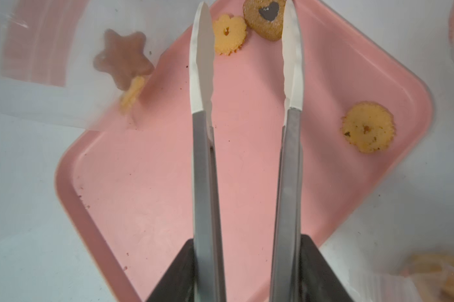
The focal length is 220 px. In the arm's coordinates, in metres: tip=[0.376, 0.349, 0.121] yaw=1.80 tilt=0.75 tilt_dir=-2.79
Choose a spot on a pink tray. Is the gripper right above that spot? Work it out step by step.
Pink tray: at (243, 193)
Where the gripper would land: (250, 221)
Gap right in the image: about -0.005 m
Gap up in the image: about 0.022 m
Image right, in the arm's axes = (cos(yaw), sin(yaw)) = (cos(1.80), sin(1.80)) = (-0.227, 0.974)
Image up, in the arm's axes = (-sin(yaw), cos(yaw)) = (-0.974, -0.227)
Move = gap right * image right + gap up * image up = -0.005 * (-0.227, 0.974) + 0.022 * (-0.974, -0.227) = (-0.020, -0.010) m
Target = tip + move = (0.376, 0.349) + (-0.020, -0.010) = (0.356, 0.339) m
Distance to move = sqrt((-0.020)^2 + (-0.010)^2) = 0.022 m
Lined up (within 0.02 m)? 0.022 >= 0.02, so no
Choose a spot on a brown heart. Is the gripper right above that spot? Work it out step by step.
Brown heart: at (267, 14)
Where the gripper would land: (250, 221)
Gap right in the image: about 0.021 m
Gap up in the image: about 0.188 m
Image right, in the arm's axes = (cos(yaw), sin(yaw)) = (cos(1.80), sin(1.80)) = (-0.227, 0.974)
Image up, in the arm's axes = (-sin(yaw), cos(yaw)) = (-0.974, -0.227)
Move = gap right * image right + gap up * image up = 0.021 * (-0.227, 0.974) + 0.188 * (-0.974, -0.227) = (-0.188, -0.022) m
Target = tip + move = (0.376, 0.349) + (-0.188, -0.022) = (0.188, 0.327) m
Distance to move = sqrt((-0.188)^2 + (-0.022)^2) = 0.189 m
Lined up (within 0.02 m)? 0.189 >= 0.02, so no
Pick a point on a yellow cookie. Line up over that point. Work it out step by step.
Yellow cookie: at (133, 95)
Where the gripper would land: (250, 221)
Gap right in the image: about -0.116 m
Gap up in the image: about 0.110 m
Image right, in the arm's axes = (cos(yaw), sin(yaw)) = (cos(1.80), sin(1.80)) = (-0.227, 0.974)
Image up, in the arm's axes = (-sin(yaw), cos(yaw)) = (-0.974, -0.227)
Move = gap right * image right + gap up * image up = -0.116 * (-0.227, 0.974) + 0.110 * (-0.974, -0.227) = (-0.081, -0.138) m
Target = tip + move = (0.376, 0.349) + (-0.081, -0.138) = (0.295, 0.211) m
Distance to move = sqrt((-0.081)^2 + (-0.138)^2) = 0.160 m
Lined up to begin with (within 0.02 m)? 0.160 >= 0.02, so no
